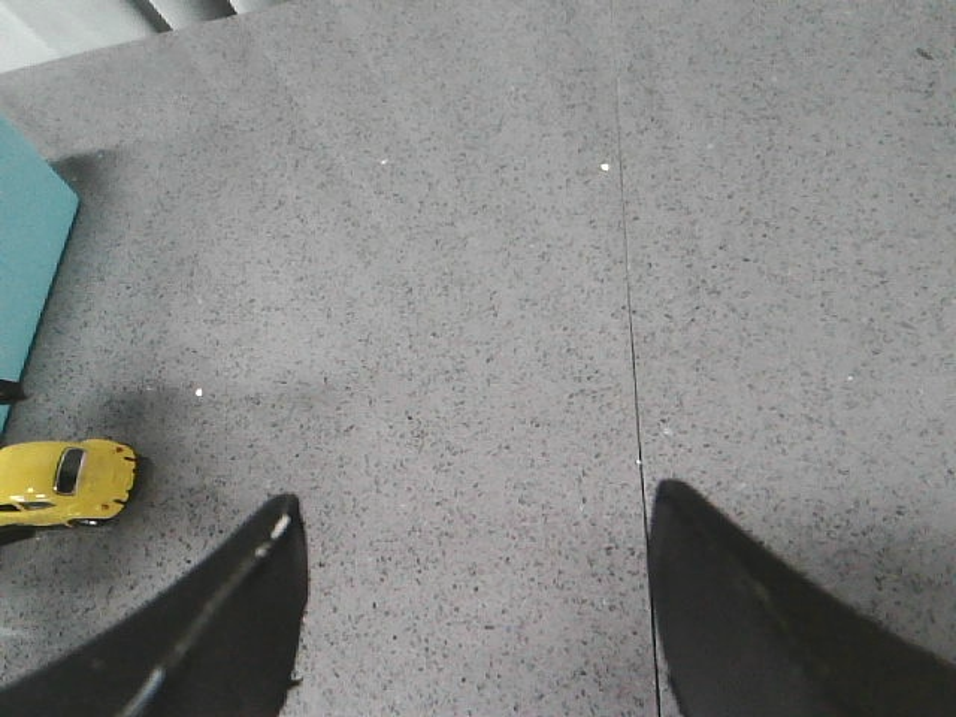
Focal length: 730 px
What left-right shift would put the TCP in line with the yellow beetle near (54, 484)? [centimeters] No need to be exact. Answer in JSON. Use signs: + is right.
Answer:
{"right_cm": -23}
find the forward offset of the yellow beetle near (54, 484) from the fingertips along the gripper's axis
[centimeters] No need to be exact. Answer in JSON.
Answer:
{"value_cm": 24}
